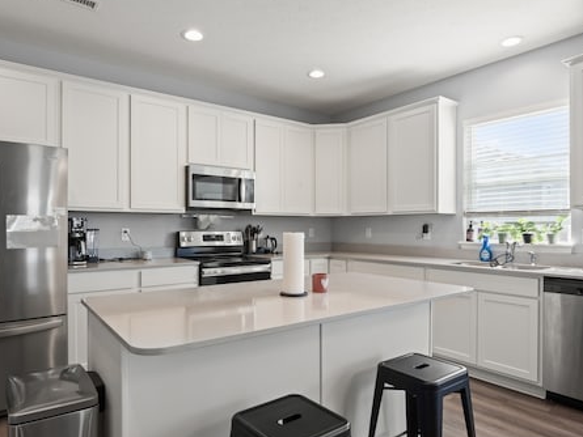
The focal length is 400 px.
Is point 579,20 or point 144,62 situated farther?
point 144,62

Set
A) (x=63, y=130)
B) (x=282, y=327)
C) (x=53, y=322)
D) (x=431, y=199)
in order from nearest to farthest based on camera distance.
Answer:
(x=282, y=327)
(x=53, y=322)
(x=63, y=130)
(x=431, y=199)

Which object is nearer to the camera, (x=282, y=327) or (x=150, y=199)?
(x=282, y=327)

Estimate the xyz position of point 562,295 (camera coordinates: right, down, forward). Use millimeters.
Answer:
(1882, 534, 2764)

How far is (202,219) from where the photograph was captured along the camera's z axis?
4.32 m

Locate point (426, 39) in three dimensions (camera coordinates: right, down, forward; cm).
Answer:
(111, -147, 332)

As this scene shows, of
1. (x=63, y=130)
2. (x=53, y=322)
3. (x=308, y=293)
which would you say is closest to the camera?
(x=308, y=293)

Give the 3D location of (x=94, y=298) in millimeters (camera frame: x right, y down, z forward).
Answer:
(-956, 393, 1918)

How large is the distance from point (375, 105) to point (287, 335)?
12.9ft

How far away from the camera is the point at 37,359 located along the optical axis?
8.87 feet

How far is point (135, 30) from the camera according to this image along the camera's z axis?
3172 millimetres

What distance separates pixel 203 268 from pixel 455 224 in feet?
8.38

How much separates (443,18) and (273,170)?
230 cm

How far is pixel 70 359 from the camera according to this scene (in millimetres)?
3030

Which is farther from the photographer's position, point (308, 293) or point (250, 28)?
point (250, 28)

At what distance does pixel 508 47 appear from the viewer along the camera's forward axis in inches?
136

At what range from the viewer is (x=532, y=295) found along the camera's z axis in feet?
9.60

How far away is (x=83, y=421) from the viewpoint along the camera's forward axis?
4.54 feet

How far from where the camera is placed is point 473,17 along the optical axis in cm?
297

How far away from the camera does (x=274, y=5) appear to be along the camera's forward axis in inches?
111

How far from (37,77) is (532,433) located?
434 centimetres

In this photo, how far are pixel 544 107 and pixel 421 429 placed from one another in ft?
9.99

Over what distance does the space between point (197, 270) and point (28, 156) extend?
1.59m
